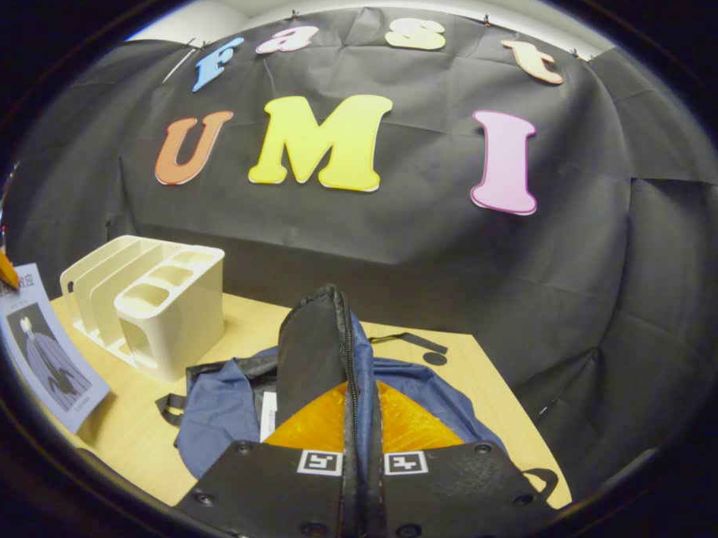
[INFO] camera-to-pixel (342, 310) distance: 6.9 in.
[INFO] pixel (186, 333) camera range: 13.0 in.
[INFO] pixel (327, 350) or pixel (351, 447) in front: Pixel (351, 447).
[INFO] distant one of pixel (511, 259), pixel (361, 318): Pixel (361, 318).
